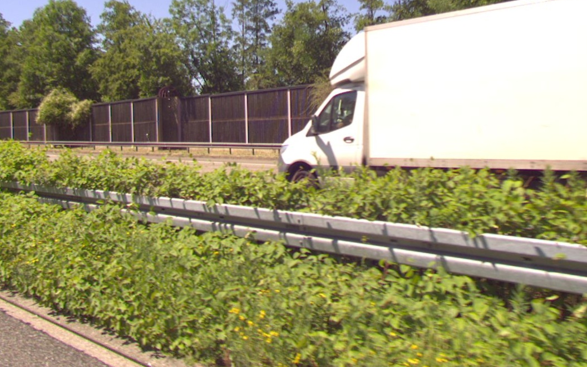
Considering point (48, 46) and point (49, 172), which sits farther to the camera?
point (48, 46)

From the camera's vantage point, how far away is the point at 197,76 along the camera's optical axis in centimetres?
4015

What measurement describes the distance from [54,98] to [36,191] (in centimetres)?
4545

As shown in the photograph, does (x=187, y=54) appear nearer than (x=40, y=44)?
Yes

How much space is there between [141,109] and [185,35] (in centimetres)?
648

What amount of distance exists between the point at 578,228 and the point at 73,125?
50116 millimetres

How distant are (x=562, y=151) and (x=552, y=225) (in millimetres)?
4032

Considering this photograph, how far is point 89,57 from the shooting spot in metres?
52.9

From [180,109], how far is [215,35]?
6.45 m

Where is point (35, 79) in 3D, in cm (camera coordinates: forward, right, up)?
(5796, -2736, 1064)

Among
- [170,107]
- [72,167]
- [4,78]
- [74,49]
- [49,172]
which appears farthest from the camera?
[4,78]

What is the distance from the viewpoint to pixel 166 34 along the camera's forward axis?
4704cm

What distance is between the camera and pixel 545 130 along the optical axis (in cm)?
756

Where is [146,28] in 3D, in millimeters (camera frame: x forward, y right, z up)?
(46965, -12805, 13024)

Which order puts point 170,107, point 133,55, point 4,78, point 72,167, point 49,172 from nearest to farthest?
point 72,167
point 49,172
point 170,107
point 133,55
point 4,78

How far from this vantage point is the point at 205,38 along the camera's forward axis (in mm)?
40915

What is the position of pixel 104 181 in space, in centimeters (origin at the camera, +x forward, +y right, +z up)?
(723, -246, 4)

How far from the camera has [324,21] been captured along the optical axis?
106ft

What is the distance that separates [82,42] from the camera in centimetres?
5163

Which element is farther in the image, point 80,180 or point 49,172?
point 49,172

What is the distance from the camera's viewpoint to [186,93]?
42890mm

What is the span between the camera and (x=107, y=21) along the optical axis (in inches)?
2069

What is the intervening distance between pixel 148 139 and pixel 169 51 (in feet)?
21.3
